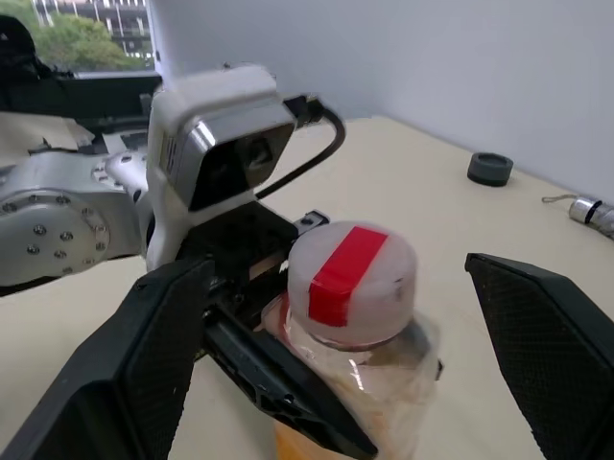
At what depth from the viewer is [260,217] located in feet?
0.586

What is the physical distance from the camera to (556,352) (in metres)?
0.068

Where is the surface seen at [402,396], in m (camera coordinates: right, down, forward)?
(0.030, 0.048, 0.110)

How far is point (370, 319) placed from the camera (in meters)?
0.105

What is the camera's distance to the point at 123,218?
0.669 feet

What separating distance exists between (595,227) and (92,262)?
0.580 m

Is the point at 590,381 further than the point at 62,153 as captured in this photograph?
No

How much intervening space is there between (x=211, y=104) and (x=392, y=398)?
0.106 m

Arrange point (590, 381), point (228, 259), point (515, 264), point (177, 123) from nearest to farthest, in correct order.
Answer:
point (590, 381), point (515, 264), point (177, 123), point (228, 259)

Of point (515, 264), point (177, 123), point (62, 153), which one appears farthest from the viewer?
point (62, 153)

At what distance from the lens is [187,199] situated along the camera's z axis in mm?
143

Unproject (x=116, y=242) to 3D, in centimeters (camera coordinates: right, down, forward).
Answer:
(-10.3, 0.6, 21.1)

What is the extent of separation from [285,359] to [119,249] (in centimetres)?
14.1

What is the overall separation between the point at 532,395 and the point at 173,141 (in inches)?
4.65

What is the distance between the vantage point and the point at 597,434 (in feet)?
0.197

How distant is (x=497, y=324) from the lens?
0.090 meters

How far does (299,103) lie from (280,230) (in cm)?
5.7

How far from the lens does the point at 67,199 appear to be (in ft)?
0.605

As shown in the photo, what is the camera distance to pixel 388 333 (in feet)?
0.362

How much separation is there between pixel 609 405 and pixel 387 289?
52 mm

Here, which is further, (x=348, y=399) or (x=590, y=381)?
(x=348, y=399)

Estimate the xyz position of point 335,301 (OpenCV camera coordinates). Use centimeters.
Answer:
(0.9, 1.9, 10.2)

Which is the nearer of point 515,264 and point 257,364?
point 515,264
